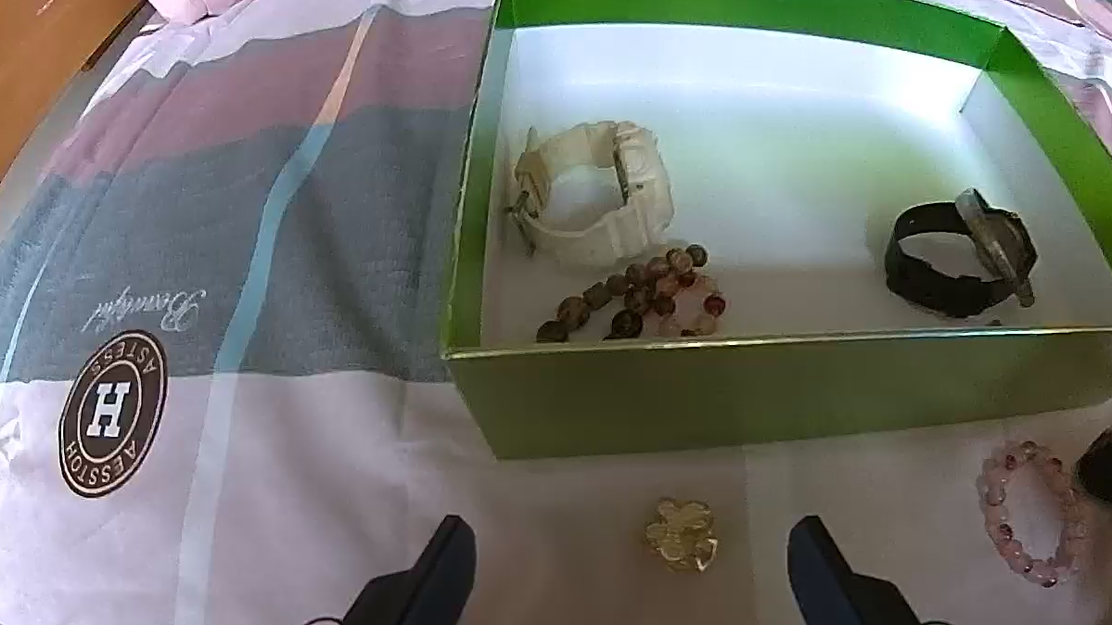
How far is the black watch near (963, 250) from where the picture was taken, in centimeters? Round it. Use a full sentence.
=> The black watch near (963, 250) has a depth from the camera of 24 centimeters.
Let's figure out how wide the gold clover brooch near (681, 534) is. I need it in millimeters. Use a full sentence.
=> The span of the gold clover brooch near (681, 534) from edge to edge is 23 millimeters.
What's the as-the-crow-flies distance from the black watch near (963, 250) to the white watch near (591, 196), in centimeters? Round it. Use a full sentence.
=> The distance separating the black watch near (963, 250) and the white watch near (591, 196) is roughly 18 centimeters.
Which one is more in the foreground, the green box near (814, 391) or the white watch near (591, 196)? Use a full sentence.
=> Between the green box near (814, 391) and the white watch near (591, 196), the lens is nearest to the green box.
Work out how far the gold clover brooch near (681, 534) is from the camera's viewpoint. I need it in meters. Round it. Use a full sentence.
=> From where the picture was taken, the gold clover brooch near (681, 534) is about 0.18 meters away.
